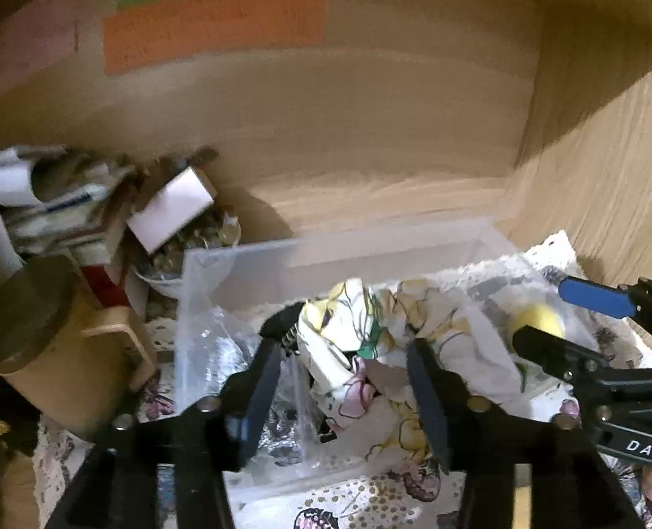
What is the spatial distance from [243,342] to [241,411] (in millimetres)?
83

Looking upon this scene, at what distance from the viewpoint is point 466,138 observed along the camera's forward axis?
0.336 m

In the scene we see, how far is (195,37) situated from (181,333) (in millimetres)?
236

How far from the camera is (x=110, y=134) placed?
20.9 centimetres

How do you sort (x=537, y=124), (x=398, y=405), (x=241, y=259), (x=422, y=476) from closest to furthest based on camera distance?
1. (x=398, y=405)
2. (x=422, y=476)
3. (x=241, y=259)
4. (x=537, y=124)

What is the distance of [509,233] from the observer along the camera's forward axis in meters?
0.366

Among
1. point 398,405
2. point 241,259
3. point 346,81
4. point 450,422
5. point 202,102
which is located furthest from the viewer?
point 346,81

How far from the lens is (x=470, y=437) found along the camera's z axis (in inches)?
2.51

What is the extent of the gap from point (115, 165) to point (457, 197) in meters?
0.410

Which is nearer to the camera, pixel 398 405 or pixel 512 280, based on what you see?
pixel 398 405

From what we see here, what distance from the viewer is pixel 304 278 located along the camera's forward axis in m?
0.241

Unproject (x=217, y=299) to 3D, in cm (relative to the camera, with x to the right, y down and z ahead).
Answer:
(-8.5, 2.7, 22.6)

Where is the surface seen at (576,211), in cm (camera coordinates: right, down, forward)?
(32.8, -7.3, 29.4)

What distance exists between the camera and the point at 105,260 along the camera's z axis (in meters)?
0.180

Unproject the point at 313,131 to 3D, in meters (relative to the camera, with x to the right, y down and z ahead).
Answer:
(-0.014, -0.133, 0.282)

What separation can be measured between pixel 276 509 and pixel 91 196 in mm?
228

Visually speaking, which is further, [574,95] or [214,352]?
[574,95]

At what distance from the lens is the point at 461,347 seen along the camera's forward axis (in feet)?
0.403

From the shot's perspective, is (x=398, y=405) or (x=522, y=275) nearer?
(x=398, y=405)

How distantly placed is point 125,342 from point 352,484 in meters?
0.174

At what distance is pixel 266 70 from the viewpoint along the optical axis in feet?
0.750

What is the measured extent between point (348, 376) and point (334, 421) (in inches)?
0.80

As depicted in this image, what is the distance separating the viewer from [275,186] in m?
0.306
